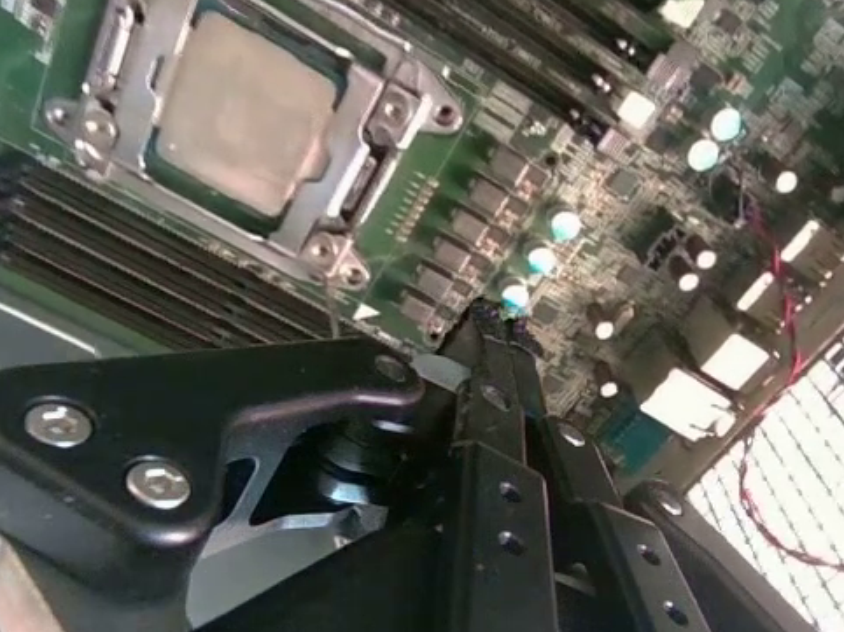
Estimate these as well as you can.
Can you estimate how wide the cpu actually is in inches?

roughly 1.7 in

